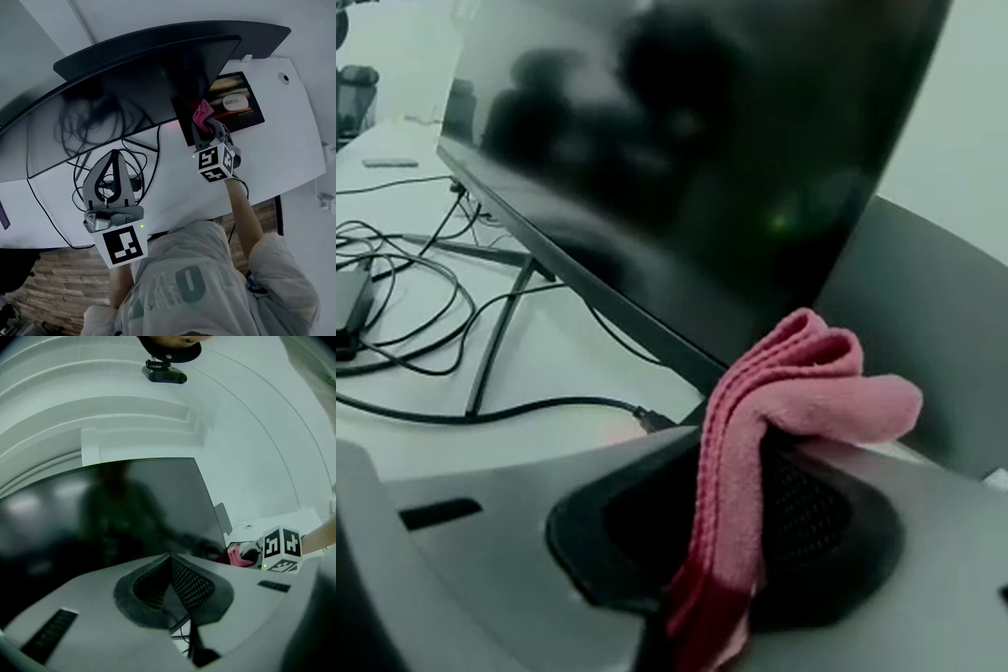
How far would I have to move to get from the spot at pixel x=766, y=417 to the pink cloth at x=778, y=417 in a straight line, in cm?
0.5 centimetres
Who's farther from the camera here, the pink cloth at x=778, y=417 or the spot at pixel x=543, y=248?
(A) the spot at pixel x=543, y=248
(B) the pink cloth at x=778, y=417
(A) the spot at pixel x=543, y=248
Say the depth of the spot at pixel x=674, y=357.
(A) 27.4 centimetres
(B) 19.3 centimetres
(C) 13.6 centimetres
(C) 13.6 centimetres
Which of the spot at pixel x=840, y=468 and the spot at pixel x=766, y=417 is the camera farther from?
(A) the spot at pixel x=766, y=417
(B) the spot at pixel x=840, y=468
(A) the spot at pixel x=766, y=417
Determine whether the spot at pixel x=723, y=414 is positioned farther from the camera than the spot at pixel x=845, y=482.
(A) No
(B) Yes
(B) Yes
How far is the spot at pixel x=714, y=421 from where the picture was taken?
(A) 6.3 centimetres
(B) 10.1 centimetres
(B) 10.1 centimetres
